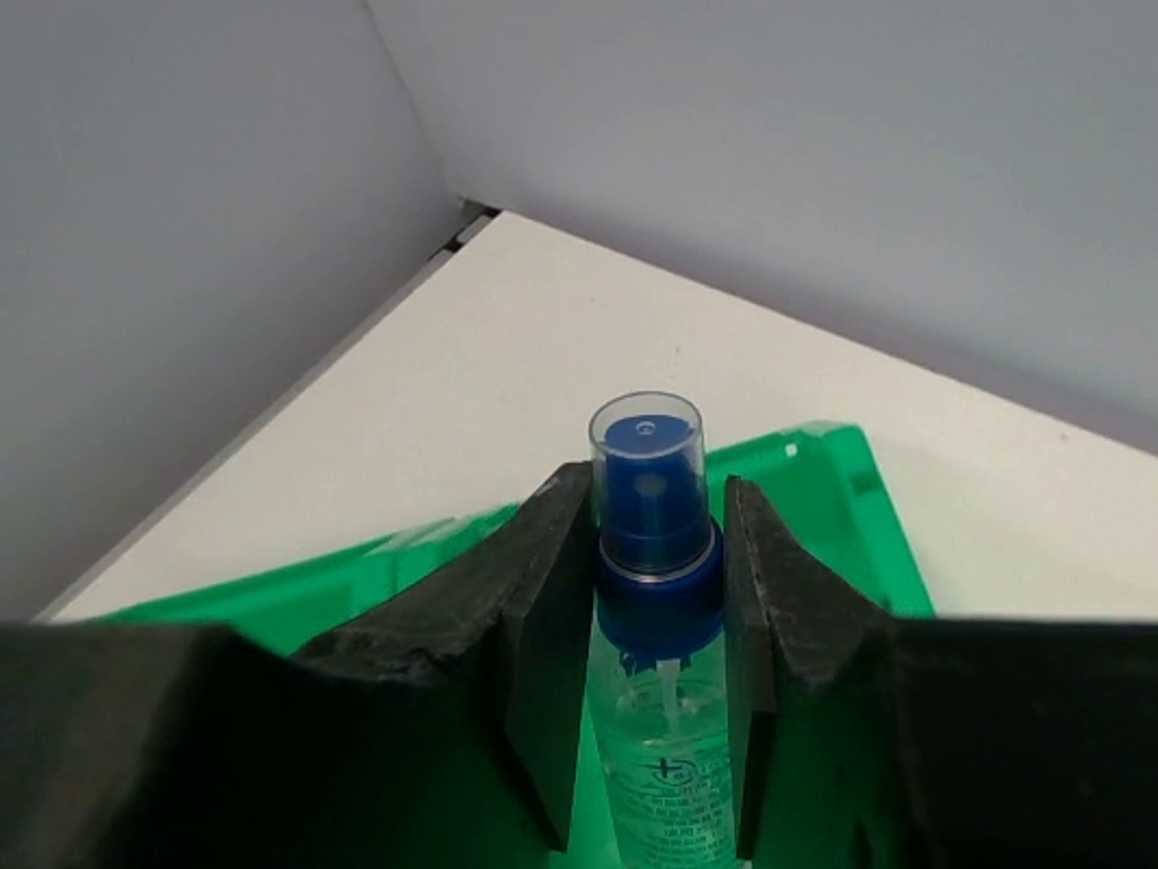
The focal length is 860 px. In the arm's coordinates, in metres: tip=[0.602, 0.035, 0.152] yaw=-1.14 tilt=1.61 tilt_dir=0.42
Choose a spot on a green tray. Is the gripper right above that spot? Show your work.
Green tray: pixel (828, 487)
Going straight down, the gripper lands at: (727, 757)
Offset right in the picture: about 0.034 m
Offset up in the picture: about 0.045 m
Picture right, in the arm's axes = (cos(yaw), sin(yaw)) = (cos(-1.14), sin(-1.14)) = (0.418, -0.909)
Picture up, in the arm's axes = (-sin(yaw), cos(yaw)) = (0.909, 0.418)
Move = offset right * picture right + offset up * picture up = 0.034 * (0.418, -0.909) + 0.045 * (0.909, 0.418) = (0.055, -0.012) m
New position = tip + move = (0.602, 0.035) + (0.055, -0.012) = (0.657, 0.023) m
Distance to move = sqrt(0.055^2 + (-0.012)^2) = 0.056 m
Lined up (within 0.02 m)? 0.056 >= 0.02, so no
